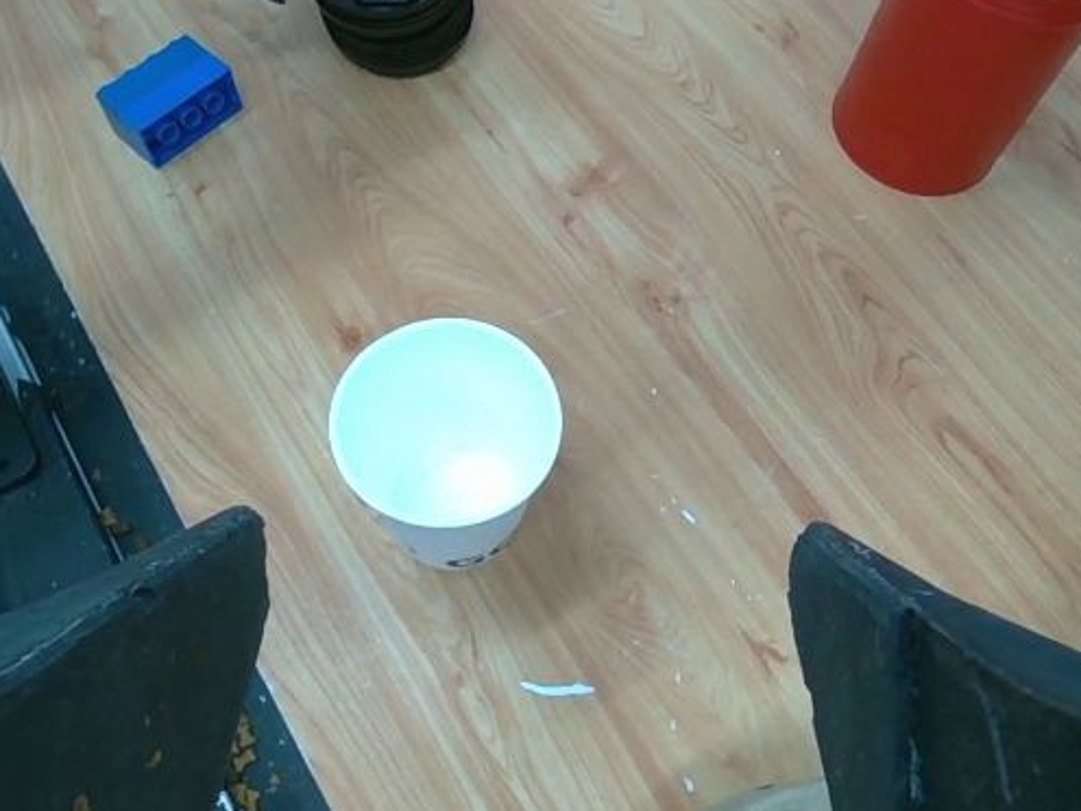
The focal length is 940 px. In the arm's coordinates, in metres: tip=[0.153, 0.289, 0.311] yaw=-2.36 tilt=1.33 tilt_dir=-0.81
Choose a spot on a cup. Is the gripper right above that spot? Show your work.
Cup: at (975, 35)
Spot straight below the gripper: (499, 750)
Error right in the image ~ 0.224 m
Error up in the image ~ 0.323 m
Image right, in the arm's axes = (cos(yaw), sin(yaw)) = (cos(-2.36), sin(-2.36)) = (-0.710, -0.704)
Image up, in the arm's axes = (-sin(yaw), cos(yaw)) = (0.704, -0.710)
Move = error right * image right + error up * image up = 0.224 * (-0.710, -0.704) + 0.323 * (0.704, -0.710) = (0.068, -0.387) m
New position = tip + move = (0.153, 0.289) + (0.068, -0.387) = (0.221, -0.098) m
Length of the move = sqrt(0.068**2 + (-0.387)**2) = 0.393 m
Lined up (within 0.02 m)? 0.393 >= 0.02, so no
